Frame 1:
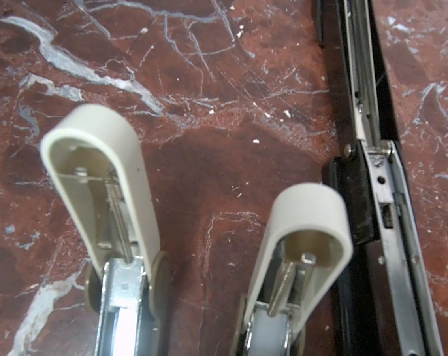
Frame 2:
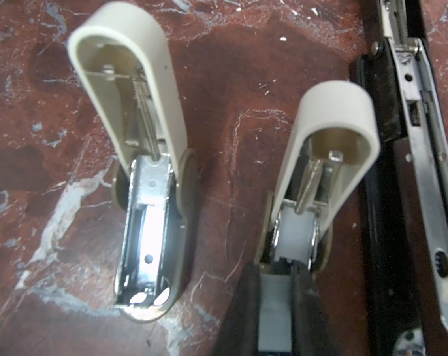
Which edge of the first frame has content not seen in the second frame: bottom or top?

Top.

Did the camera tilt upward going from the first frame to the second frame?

No.

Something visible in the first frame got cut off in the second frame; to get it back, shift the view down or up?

Up.

